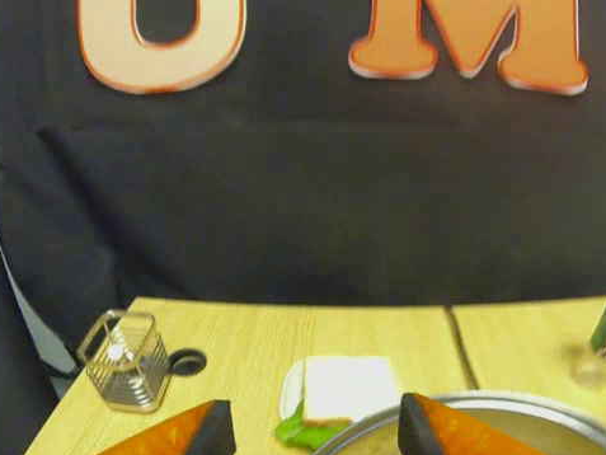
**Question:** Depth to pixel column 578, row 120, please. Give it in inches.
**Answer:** 18.5 in

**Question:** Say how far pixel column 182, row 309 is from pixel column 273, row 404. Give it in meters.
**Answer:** 0.262 m

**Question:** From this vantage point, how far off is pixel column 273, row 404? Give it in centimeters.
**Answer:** 43.7 cm

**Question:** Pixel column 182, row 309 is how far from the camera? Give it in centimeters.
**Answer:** 62.3 cm

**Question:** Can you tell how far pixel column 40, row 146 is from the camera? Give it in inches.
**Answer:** 22.4 in

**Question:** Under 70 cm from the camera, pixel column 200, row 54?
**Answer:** yes

